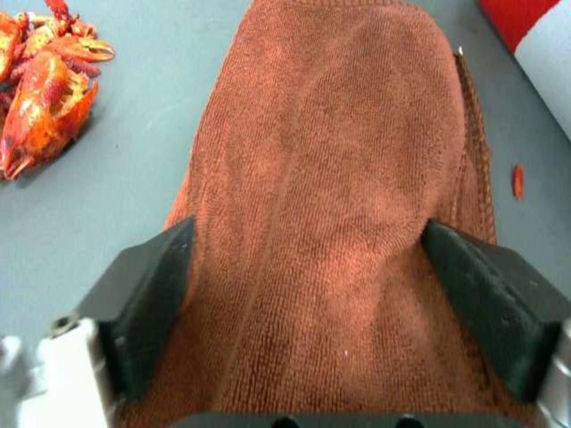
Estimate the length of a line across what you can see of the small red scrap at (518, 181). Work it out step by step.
Real size ≈ 1.6 cm
Edges: (518, 163), (518, 200)
Size in the image = 200 - 163 = 37 px
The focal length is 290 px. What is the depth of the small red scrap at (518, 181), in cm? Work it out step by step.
Distance from the camera = focal length * real size / size in the image = 290 * 1.6 / 37 = 12.5 cm
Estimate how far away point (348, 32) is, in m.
0.157
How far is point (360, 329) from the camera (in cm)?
10.2
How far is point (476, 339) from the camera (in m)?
0.094
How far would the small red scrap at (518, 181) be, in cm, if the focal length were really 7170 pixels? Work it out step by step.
Distance from the camera = focal length * real size / size in the image = 7170 * 1.6 / 37 = 310.1 cm
